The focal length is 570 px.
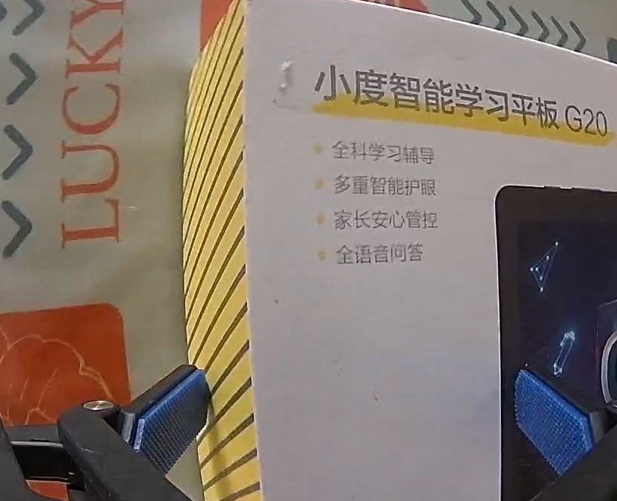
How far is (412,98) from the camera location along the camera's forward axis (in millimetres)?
141

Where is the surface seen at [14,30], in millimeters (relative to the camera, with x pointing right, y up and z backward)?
(-105, 75, -168)

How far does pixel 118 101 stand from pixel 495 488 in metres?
0.171

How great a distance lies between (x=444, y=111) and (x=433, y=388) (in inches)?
2.86

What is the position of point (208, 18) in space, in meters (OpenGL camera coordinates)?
(-0.038, 0.085, -0.195)

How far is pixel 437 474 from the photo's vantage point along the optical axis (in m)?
0.138

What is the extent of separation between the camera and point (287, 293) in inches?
4.96

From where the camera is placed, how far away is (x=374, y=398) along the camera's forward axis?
13.3 cm

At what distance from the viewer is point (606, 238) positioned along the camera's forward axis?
16.6 centimetres

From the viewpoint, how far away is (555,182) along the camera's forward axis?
158 mm

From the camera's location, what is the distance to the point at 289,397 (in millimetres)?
125

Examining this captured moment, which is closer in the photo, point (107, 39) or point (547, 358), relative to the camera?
point (547, 358)

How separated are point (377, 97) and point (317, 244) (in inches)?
1.59

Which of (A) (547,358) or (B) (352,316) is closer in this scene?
(B) (352,316)

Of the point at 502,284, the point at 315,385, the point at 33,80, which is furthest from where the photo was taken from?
the point at 33,80

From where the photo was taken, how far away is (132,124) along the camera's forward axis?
0.184 metres

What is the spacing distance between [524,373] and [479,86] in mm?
79
